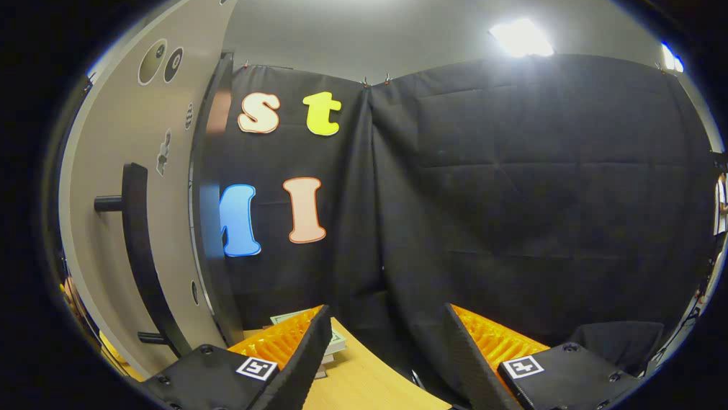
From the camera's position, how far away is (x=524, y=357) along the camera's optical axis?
2.15 inches

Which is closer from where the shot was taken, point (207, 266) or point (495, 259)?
point (207, 266)

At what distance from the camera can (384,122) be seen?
98.9 centimetres

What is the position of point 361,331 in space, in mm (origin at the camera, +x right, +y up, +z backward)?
(-28, -684, -957)

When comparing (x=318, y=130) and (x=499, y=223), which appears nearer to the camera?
(x=499, y=223)

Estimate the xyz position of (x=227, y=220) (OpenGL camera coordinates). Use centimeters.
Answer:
(-46.9, -5.3, -68.8)

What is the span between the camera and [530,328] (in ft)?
1.774

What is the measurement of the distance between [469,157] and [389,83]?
0.625 metres

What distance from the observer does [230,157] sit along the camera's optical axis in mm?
726

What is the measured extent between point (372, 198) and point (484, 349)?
0.904 metres

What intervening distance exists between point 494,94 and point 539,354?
37.30 inches

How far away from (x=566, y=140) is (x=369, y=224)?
85.1cm

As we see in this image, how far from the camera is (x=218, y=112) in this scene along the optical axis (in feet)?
1.322

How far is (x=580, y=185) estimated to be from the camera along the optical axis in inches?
19.36

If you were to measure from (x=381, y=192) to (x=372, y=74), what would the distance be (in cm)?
85.0

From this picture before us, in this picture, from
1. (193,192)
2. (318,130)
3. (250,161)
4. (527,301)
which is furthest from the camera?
(318,130)

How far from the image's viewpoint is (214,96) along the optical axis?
31.2 cm

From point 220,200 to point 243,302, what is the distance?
1.371ft

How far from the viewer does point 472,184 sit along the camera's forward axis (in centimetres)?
74.1

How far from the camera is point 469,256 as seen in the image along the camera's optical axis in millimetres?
730

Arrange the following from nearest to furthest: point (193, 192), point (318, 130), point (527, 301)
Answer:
point (193, 192) < point (527, 301) < point (318, 130)

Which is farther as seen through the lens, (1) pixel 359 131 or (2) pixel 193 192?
(1) pixel 359 131

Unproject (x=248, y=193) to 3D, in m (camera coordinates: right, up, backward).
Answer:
(-0.412, 0.049, -0.750)
